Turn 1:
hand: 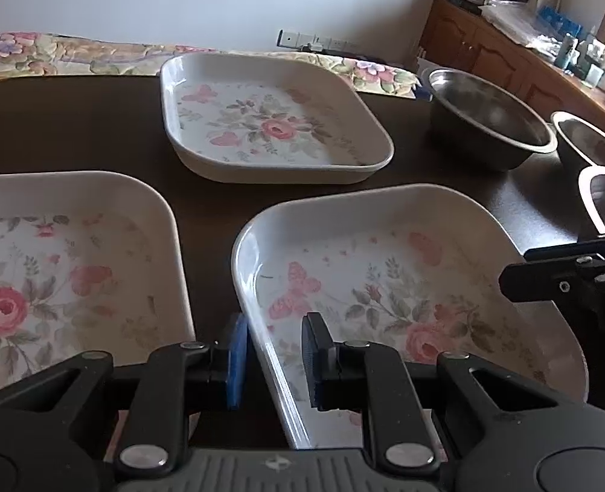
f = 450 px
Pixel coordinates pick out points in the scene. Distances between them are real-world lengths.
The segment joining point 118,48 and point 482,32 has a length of 151.2 centimetres.
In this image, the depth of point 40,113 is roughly 25.7 centimetres.
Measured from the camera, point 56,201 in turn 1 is 19.5 centimetres away.
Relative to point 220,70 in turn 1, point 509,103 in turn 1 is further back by 5.7 centimetres.
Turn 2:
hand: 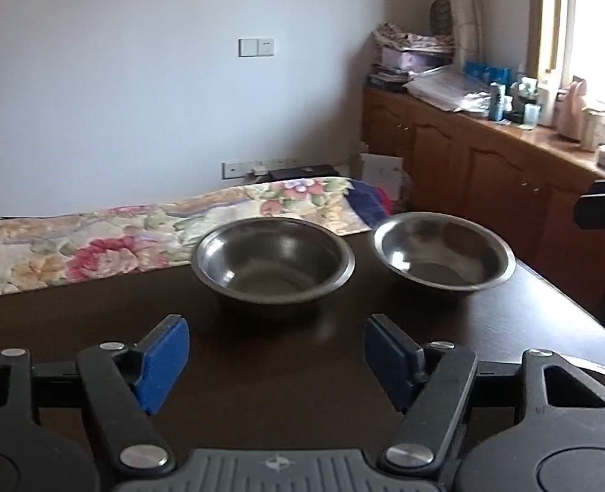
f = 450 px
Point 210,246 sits 37.8 centimetres from the camera.
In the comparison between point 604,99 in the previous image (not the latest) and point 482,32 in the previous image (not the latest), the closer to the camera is point 604,99 in the previous image (not the latest).
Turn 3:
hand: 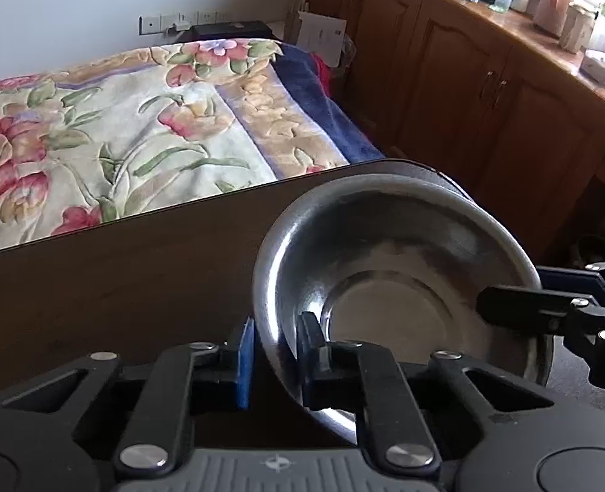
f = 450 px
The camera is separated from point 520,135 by 114.1 centimetres.
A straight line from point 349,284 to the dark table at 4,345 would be 16.3 centimetres long.
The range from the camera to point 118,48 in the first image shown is 112.1 centimetres.
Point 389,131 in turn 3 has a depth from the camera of 163.7 centimetres.
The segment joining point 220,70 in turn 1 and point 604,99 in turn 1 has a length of 164.2 centimetres.
